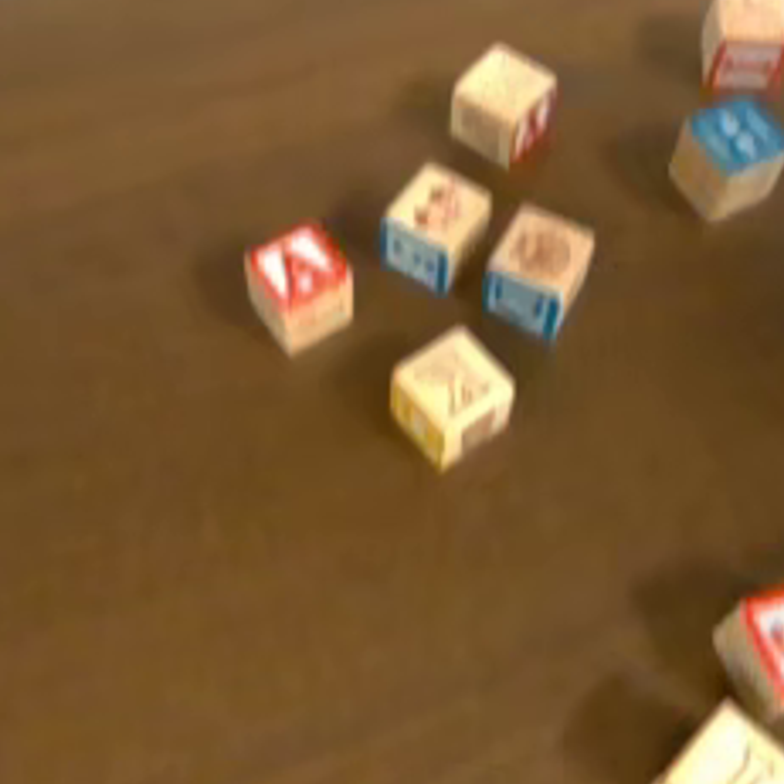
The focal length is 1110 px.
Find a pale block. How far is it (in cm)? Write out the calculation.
Location: (453, 392)
Edges: (407, 430), (494, 364)
Span in the image = √((494 − 407)² + (430 − 364)²) = 109 px
True span ≈ 3.8 cm
Depth = focal length × true span / span in the image = 1110 × 3.8 / 109 = 38.7 cm
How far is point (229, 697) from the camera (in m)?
0.350
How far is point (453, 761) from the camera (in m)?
0.335
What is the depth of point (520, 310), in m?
0.412
